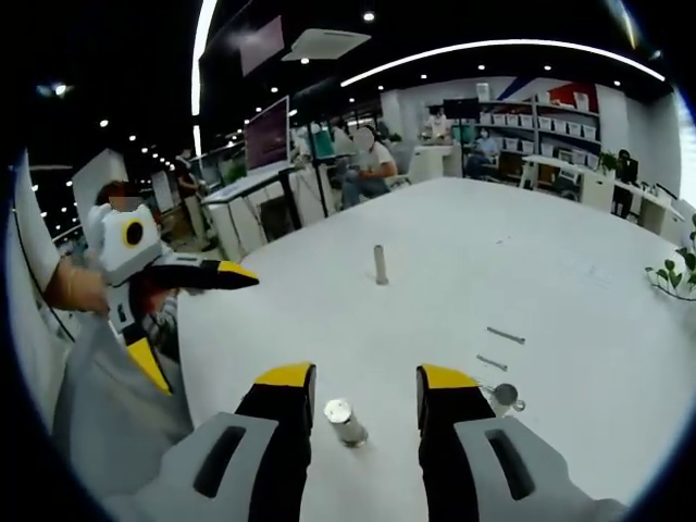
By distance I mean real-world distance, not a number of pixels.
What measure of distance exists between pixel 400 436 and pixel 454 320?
16.0 centimetres

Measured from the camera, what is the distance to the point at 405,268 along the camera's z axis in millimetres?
390

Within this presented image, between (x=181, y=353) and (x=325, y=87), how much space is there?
2.019 meters

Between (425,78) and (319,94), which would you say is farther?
(425,78)

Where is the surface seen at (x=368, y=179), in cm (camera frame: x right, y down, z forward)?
(8.3, -83.2, 214.3)

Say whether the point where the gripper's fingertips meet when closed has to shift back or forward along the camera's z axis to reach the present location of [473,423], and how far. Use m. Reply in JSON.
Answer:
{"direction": "back", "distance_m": 0.070}

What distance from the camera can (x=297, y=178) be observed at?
2005mm

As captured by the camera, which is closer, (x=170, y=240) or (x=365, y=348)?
(x=365, y=348)

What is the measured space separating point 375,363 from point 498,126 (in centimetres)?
546.1

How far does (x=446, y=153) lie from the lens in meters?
3.268

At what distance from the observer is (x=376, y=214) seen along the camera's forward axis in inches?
25.61

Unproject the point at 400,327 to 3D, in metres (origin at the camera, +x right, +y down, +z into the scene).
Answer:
(0.051, 0.077, 0.274)

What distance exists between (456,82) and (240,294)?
6065 millimetres

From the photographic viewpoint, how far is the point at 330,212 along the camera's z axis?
2224 millimetres

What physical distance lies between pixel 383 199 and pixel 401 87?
20.274 feet

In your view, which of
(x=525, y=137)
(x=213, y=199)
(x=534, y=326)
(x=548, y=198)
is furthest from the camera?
(x=525, y=137)

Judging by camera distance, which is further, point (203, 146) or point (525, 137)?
point (203, 146)

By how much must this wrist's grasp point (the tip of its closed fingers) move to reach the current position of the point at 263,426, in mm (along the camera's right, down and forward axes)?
(-35, -9, -69)

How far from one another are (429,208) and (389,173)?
5.339 feet

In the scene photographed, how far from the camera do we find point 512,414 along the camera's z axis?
0.143 meters

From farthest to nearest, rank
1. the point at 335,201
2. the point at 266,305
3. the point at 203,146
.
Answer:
the point at 203,146 > the point at 335,201 > the point at 266,305

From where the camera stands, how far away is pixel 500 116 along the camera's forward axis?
346.7 cm

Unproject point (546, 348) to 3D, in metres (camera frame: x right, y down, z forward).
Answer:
(0.219, 0.098, 0.190)

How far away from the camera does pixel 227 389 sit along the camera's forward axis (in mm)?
213

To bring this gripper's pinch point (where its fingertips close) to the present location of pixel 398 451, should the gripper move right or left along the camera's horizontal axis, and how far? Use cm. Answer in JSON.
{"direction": "right", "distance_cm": 2.9}

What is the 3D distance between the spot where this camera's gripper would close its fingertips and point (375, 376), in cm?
10.8

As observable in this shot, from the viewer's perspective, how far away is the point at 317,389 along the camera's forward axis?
21.3 cm
